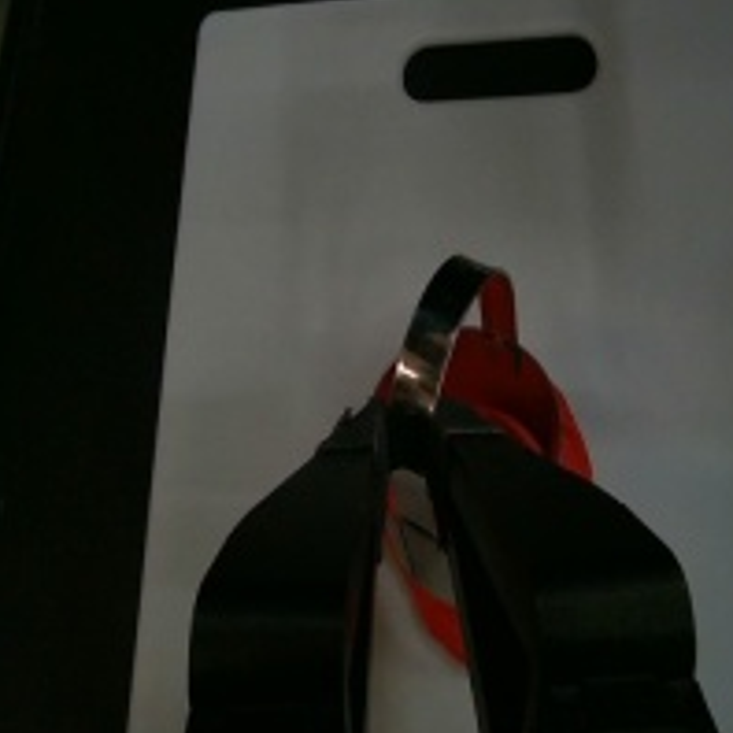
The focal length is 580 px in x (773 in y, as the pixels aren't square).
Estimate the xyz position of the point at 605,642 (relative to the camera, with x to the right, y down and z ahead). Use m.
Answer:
(0.029, 0.025, 0.070)

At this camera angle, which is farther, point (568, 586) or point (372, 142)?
point (372, 142)

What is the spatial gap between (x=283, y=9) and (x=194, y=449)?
170mm

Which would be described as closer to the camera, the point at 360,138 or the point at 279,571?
the point at 279,571

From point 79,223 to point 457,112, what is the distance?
184 mm

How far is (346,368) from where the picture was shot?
240mm

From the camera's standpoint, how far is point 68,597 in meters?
0.24

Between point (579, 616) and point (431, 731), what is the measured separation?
152mm

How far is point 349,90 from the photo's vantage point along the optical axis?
0.27m

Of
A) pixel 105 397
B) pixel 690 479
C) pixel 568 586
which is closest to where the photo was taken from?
pixel 568 586

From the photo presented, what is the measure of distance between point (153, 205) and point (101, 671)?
0.15 metres

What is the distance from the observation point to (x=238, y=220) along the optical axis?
0.867 ft

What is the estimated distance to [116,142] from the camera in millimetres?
286

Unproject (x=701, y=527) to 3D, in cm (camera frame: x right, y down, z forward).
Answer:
(11.9, 4.3, 20.4)

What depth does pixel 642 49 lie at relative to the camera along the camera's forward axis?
0.25 meters

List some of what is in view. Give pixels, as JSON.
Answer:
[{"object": "cutter ring", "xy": [446, 316]}]

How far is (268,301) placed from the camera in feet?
0.83

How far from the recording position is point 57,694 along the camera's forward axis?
228mm
